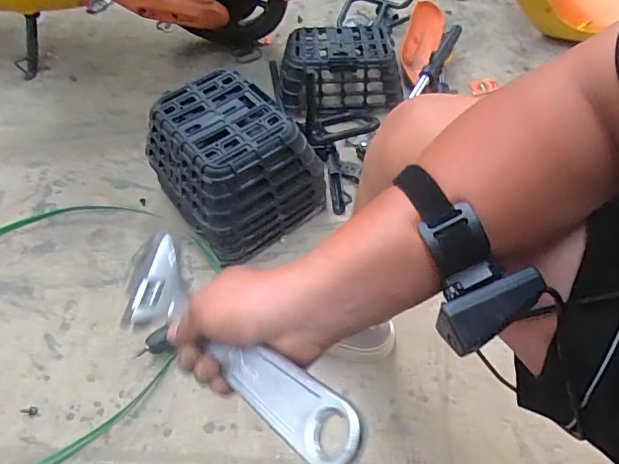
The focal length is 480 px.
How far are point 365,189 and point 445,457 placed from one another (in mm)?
508

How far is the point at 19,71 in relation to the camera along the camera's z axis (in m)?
1.344

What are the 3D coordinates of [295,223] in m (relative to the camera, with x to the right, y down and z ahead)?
(-0.027, -0.017, 0.970)

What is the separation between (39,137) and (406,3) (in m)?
1.138

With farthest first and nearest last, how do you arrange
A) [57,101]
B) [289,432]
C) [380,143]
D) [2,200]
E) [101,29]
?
[101,29] > [57,101] > [2,200] > [380,143] > [289,432]

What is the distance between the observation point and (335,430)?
24.7 cm

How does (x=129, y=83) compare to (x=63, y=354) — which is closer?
(x=63, y=354)

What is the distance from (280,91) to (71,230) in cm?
55.7

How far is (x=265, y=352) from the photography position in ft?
1.025

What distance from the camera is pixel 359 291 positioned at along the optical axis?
305 millimetres

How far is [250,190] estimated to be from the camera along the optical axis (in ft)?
2.768

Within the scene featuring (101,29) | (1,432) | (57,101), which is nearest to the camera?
(1,432)

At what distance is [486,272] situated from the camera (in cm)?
30.4

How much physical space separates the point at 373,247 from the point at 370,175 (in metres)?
0.151

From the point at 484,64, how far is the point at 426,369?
36.97 inches

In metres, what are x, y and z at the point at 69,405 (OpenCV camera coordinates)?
(-0.401, 0.290, 0.805)

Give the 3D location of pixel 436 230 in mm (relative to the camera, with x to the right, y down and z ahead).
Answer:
(79, -1, 295)

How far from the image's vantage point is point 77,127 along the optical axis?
1.247m

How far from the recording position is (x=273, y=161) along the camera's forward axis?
0.845 meters

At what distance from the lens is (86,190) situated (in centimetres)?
109.0

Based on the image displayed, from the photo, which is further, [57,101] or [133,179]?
[57,101]

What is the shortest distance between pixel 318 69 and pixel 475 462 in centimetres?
87.8

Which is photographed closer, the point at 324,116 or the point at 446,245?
the point at 446,245
